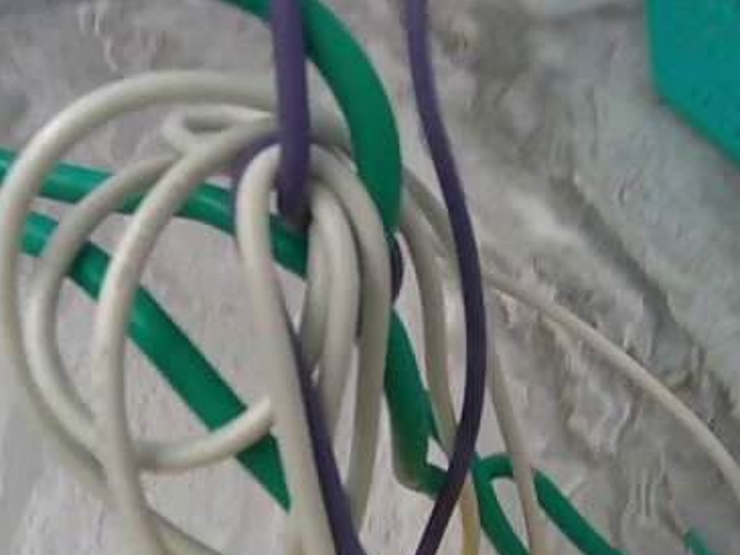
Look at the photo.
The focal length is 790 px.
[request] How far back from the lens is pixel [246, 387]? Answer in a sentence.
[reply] Along the camera's viewing axis, pixel [246, 387] is 267 mm out.
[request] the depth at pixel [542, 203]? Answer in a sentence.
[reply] In this image, the depth of pixel [542, 203] is roughly 328 mm.
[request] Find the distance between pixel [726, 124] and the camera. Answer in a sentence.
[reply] Pixel [726, 124] lies at roughly 329 mm from the camera.
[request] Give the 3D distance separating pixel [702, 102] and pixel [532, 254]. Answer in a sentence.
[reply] Measured in 3D, the distance from pixel [702, 102] to pixel [532, 254] is 108 mm.
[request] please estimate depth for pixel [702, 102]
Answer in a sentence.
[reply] Along the camera's viewing axis, pixel [702, 102] is 339 mm out.
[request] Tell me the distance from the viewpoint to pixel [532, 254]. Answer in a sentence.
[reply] In camera coordinates, pixel [532, 254] has a depth of 307 mm.
